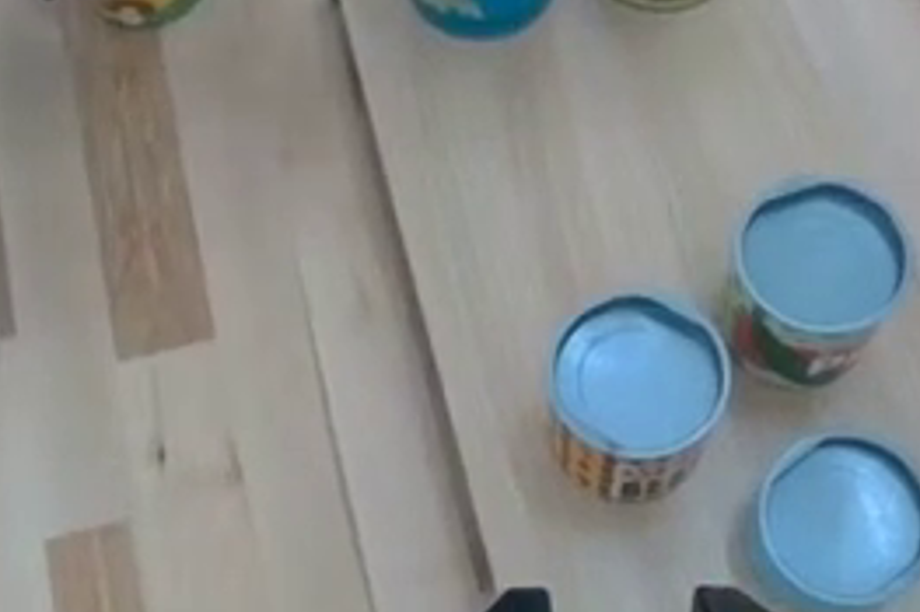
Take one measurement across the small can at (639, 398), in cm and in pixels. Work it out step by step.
Actual size ≈ 6.3 cm
Opposite edges: (550, 398), (725, 398)
Size in pixels = 725 − 550 = 175 px
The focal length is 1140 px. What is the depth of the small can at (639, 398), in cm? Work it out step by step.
Distance from the camera = focal length × actual size / size in pixels = 1140 × 6.3 / 175 = 41.0 cm
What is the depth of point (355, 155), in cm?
55.3
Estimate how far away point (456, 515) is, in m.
0.498
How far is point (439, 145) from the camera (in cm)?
50.3
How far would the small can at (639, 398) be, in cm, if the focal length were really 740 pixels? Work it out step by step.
Distance from the camera = focal length × actual size / size in pixels = 740 × 6.3 / 175 = 26.6 cm
